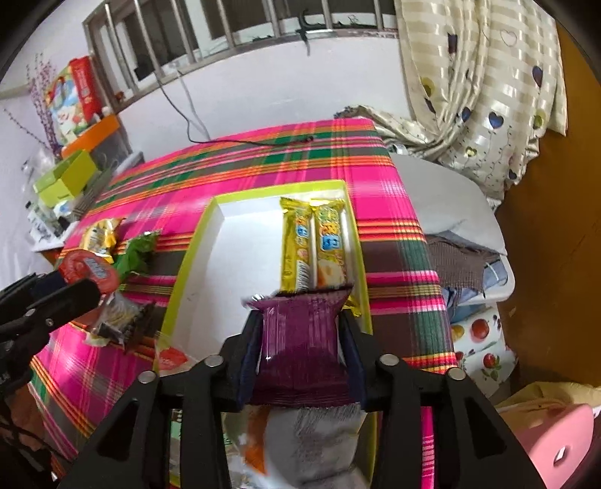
need distance the shiny purple snack packet at pixel (300,345) to the spot at pixel (360,136)
A rough figure will do. Reply in plain English. Answer: They're about 39 cm apart.
What's nearer the camera in this picture, the spot at pixel (347,246) or the spot at pixel (371,375)? Reply in plain English. Answer: The spot at pixel (371,375) is nearer.
